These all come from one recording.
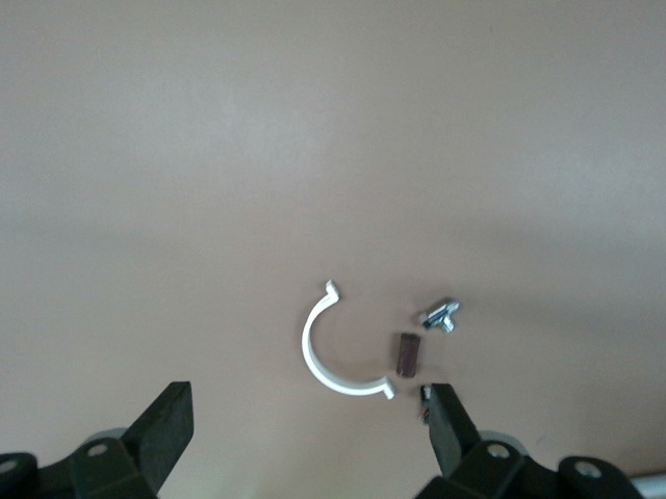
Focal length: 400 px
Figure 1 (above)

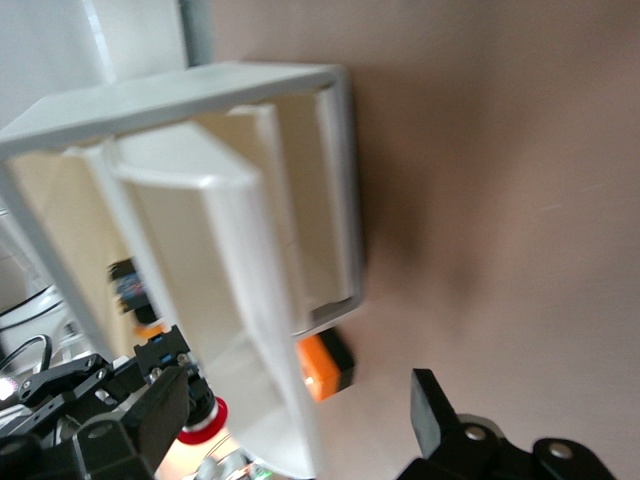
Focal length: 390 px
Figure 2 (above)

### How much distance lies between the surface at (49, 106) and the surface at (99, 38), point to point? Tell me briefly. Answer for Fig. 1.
Just about 12.6cm.

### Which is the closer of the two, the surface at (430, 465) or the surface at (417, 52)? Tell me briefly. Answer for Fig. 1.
The surface at (417, 52) sits closer.

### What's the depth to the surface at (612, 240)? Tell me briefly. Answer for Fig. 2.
Roughly 19.7cm from the viewpoint.

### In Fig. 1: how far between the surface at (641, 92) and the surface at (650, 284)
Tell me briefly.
About 26.2cm apart.

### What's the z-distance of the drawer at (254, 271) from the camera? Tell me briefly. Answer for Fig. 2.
The depth is 24.6cm.

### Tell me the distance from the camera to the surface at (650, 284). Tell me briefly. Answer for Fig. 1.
56.6cm.

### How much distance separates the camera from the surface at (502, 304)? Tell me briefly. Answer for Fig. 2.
I'd estimate 27.8cm.

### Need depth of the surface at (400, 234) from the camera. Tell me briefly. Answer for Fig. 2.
I'd estimate 36.5cm.

